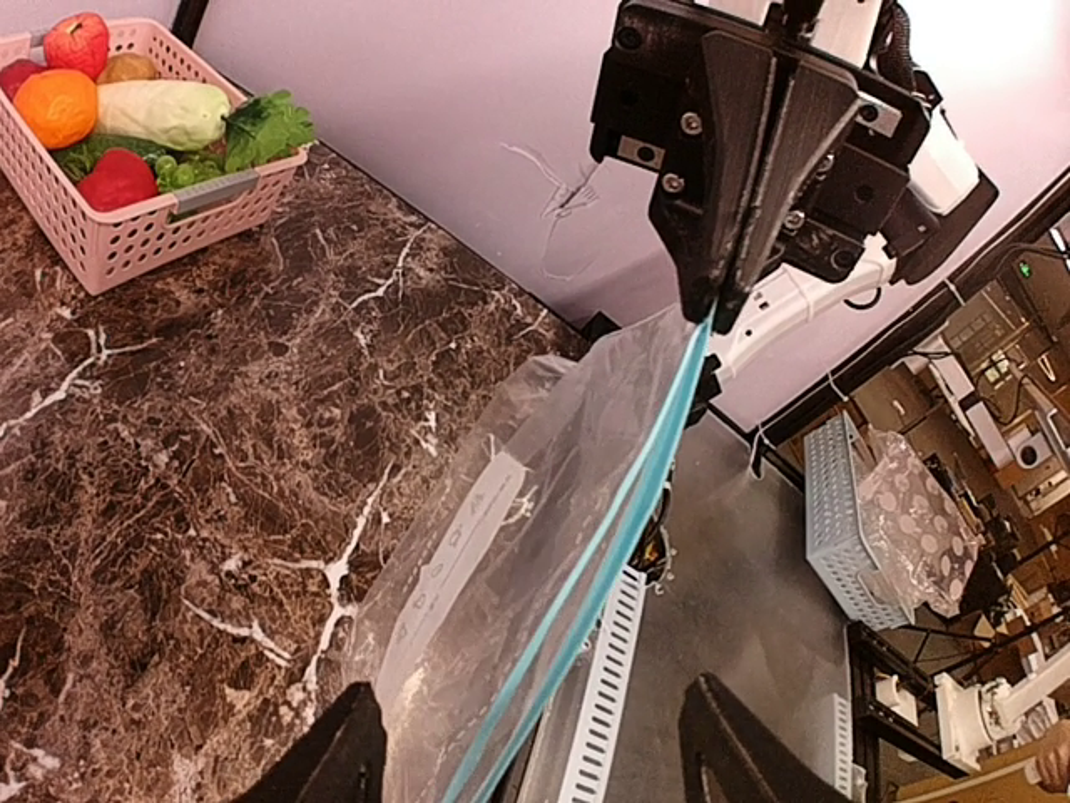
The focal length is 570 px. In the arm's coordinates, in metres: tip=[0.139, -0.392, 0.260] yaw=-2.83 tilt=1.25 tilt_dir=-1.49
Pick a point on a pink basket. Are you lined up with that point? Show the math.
Pink basket: at (106, 246)
Where the gripper would land if lowered straight down: (270, 772)
Error right in the image ≈ -0.207 m
Error up in the image ≈ 0.261 m
Image right, in the arm's axes = (cos(yaw), sin(yaw)) = (cos(-2.83), sin(-2.83)) = (-0.952, -0.307)
Image up, in the arm's axes = (-sin(yaw), cos(yaw)) = (0.307, -0.952)
Move = error right × image right + error up × image up = -0.207 × (-0.952, -0.307) + 0.261 × (0.307, -0.952) = (0.277, -0.185) m
New position = tip + move = (0.139, -0.392) + (0.277, -0.185) = (0.416, -0.577) m
Distance to move = √(0.277² + (-0.185)²) = 0.333 m
Lined up (within 0.02 m)? 0.333 ≥ 0.02, so no
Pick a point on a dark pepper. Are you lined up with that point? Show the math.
Dark pepper: at (121, 183)
Where the gripper would land if lowered straight down: (270, 772)
Error right in the image ≈ -0.223 m
Error up in the image ≈ 0.302 m
Image right, in the arm's axes = (cos(yaw), sin(yaw)) = (cos(-2.83), sin(-2.83)) = (-0.952, -0.307)
Image up, in the arm's axes = (-sin(yaw), cos(yaw)) = (0.307, -0.952)
Move = error right × image right + error up × image up = -0.223 × (-0.952, -0.307) + 0.302 × (0.307, -0.952) = (0.305, -0.219) m
New position = tip + move = (0.139, -0.392) + (0.305, -0.219) = (0.444, -0.611) m
Distance to move = √(0.305² + (-0.219)²) = 0.375 m
Lined up (within 0.02 m)? 0.375 ≥ 0.02, so no
